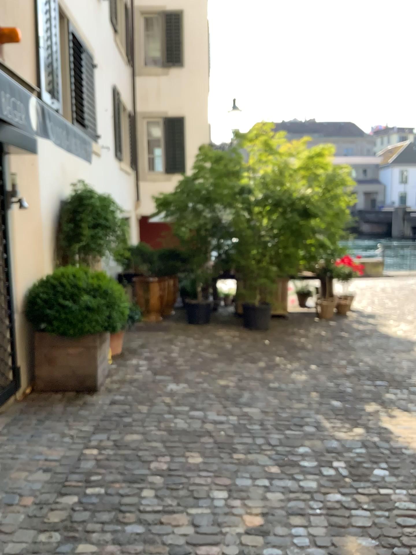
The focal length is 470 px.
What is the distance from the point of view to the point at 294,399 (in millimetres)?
4219

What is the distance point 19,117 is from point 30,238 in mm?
2191

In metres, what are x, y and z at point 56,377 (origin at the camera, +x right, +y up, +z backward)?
(-1.40, -0.93, -4.30)

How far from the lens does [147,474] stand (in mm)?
2789

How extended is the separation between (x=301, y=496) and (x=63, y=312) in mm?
2575

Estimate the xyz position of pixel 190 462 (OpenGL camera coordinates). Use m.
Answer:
(-0.12, -1.18, -2.97)

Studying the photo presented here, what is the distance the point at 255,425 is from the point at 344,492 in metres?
1.03

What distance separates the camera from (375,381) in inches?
189

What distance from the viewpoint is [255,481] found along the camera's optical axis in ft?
9.04

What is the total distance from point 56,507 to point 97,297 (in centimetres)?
215

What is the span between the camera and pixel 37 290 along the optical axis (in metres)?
4.23

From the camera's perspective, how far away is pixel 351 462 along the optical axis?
3041 mm

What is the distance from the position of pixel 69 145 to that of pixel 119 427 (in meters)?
2.05

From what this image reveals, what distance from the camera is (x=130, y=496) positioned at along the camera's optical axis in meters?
2.55

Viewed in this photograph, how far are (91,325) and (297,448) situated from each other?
82.4 inches

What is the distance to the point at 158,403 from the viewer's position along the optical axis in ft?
13.2

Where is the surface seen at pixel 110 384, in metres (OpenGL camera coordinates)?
(-0.95, -1.04, -4.53)

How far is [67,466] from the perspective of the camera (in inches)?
113
